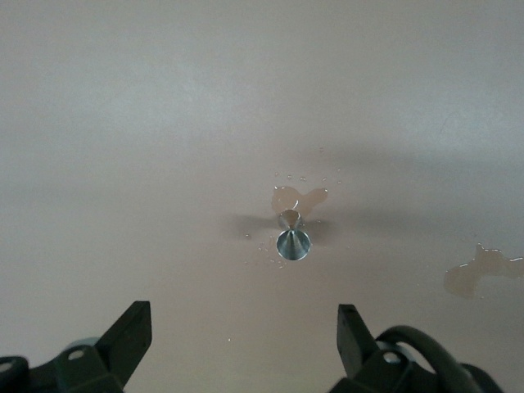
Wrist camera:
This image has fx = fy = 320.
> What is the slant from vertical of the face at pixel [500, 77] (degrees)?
roughly 90 deg
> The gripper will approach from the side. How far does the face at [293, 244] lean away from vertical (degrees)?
roughly 77 deg
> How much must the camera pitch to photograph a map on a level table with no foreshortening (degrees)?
roughly 12 deg
